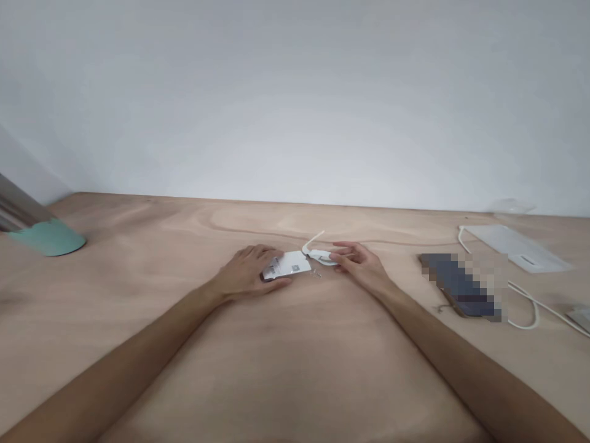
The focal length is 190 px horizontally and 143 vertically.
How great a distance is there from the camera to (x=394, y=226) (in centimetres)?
54.4

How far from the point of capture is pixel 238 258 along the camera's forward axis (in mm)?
351

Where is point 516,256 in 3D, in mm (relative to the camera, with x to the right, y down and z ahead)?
(552, 114, 479)

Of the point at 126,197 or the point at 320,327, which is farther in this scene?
the point at 126,197

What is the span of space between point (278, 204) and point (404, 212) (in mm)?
411

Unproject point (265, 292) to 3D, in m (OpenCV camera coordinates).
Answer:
(-0.050, 0.157, 0.322)

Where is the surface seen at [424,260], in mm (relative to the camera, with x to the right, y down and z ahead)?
(296, 118, 441)

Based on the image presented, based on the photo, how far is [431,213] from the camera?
644mm

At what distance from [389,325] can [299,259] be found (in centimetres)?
20.1

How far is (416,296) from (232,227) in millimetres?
438

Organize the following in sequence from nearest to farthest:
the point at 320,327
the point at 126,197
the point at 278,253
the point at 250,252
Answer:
the point at 320,327 → the point at 250,252 → the point at 278,253 → the point at 126,197

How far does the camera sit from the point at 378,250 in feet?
1.482

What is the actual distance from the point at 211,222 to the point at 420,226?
0.576 metres

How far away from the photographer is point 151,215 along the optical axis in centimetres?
50.2

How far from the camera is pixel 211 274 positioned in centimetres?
37.0

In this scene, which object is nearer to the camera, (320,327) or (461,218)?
(320,327)

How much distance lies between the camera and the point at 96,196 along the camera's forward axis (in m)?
0.562

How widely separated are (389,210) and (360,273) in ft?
1.340

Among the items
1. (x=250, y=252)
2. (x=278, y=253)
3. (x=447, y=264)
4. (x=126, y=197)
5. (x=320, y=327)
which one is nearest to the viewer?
(x=320, y=327)

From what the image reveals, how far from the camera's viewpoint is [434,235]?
1.708ft

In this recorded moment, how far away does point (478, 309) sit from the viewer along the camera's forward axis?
0.337 metres

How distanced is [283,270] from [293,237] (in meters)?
0.130

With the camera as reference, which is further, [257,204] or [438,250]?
[257,204]
